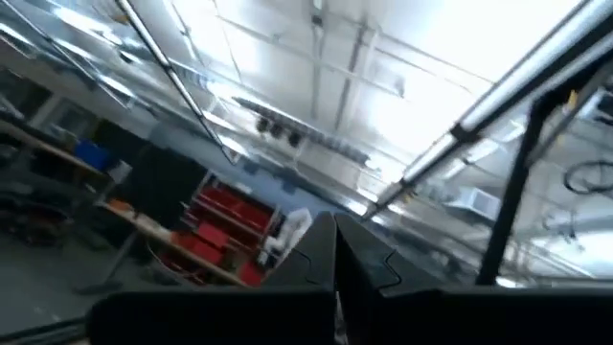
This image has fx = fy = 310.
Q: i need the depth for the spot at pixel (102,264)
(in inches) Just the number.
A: 147.8
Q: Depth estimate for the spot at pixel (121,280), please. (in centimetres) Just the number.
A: 345.8
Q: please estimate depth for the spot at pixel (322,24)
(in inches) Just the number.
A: 89.6
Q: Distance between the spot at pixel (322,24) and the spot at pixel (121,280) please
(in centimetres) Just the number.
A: 339.5
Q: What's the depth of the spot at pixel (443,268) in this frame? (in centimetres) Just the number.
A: 417.0
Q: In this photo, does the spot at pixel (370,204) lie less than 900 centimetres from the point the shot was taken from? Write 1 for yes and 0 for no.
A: 1
